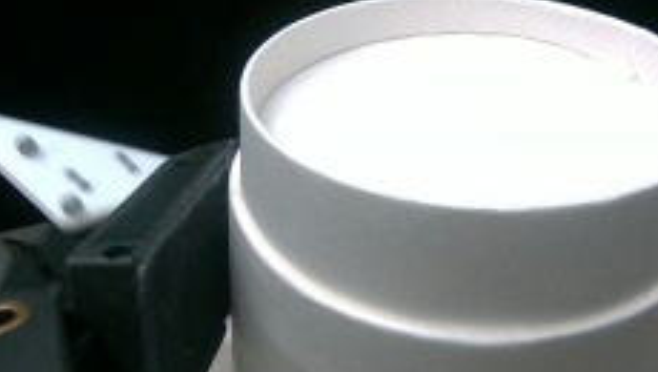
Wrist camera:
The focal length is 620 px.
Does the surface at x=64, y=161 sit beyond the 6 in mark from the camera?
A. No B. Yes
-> B.
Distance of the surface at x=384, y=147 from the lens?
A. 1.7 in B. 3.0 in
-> B.
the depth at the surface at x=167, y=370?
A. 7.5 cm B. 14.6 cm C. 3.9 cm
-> A.
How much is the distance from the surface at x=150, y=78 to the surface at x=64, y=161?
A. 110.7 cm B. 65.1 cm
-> A.
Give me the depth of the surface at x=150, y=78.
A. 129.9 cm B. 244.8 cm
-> A.
